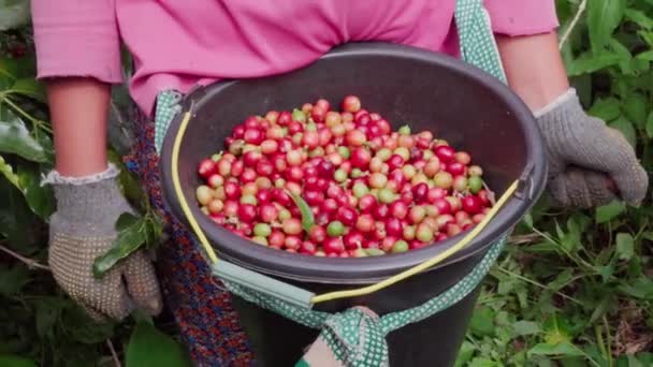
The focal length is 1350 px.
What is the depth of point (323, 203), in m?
1.176
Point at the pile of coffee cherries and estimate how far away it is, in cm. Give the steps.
Pixel: (340, 184)
Edges: (199, 173), (491, 196)
Apparent span = sqrt((491 - 199)^2 + (196 - 173)^2) = 293 px
Physical span: about 26.1 cm
Distance = focal length * physical span / apparent span = 1350 * 26.1 / 293 = 120.3 cm
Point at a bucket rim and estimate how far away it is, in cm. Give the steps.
Pixel: (389, 261)
Edges: (183, 222), (543, 155)
Apparent span = sqrt((543 - 183)^2 + (222 - 155)^2) = 366 px
Physical span: about 28.3 cm
Distance = focal length * physical span / apparent span = 1350 * 28.3 / 366 = 104.4 cm
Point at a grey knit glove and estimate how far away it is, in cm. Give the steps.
Pixel: (93, 241)
Edges: (56, 172), (124, 317)
Apparent span = sqrt((124 - 56)^2 + (317 - 172)^2) = 160 px
Physical span: about 14.2 cm
Distance = focal length * physical span / apparent span = 1350 * 14.2 / 160 = 119.8 cm
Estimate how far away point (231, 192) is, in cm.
117.6
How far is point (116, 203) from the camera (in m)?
1.206
